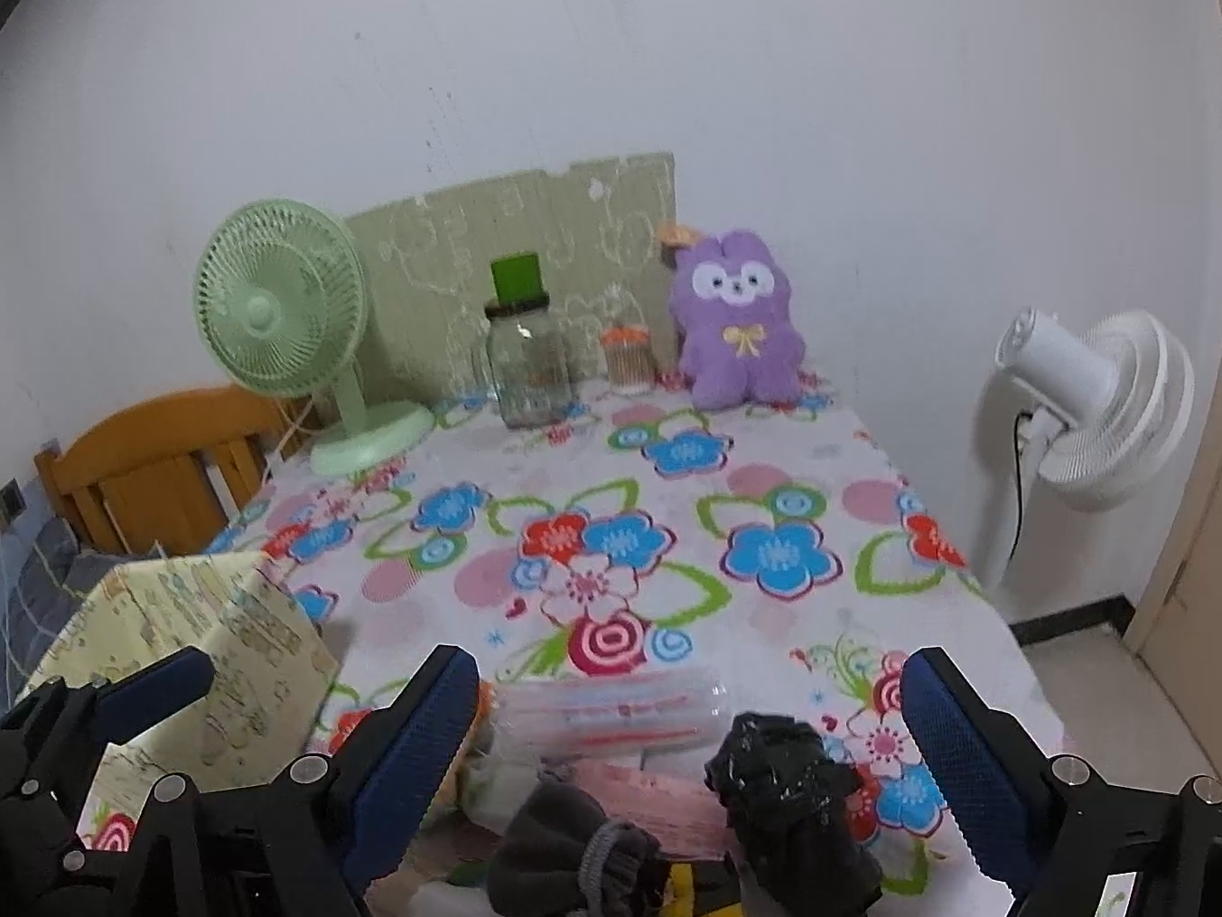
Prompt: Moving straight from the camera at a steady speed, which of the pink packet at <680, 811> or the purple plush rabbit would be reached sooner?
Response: the pink packet

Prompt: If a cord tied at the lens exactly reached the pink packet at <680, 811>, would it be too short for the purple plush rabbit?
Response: yes

